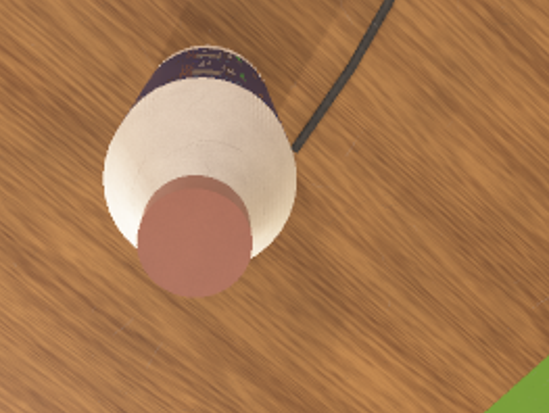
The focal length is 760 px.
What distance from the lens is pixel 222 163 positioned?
0.22m

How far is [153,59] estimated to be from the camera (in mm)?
370

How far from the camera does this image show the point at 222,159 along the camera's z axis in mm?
217

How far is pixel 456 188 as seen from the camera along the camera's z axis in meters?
0.40

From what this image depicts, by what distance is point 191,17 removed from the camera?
36.5cm

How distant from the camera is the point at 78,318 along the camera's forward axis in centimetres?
40.9

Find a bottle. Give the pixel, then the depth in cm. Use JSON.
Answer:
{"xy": [211, 142], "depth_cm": 22.0}

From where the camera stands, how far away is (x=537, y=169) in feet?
1.32
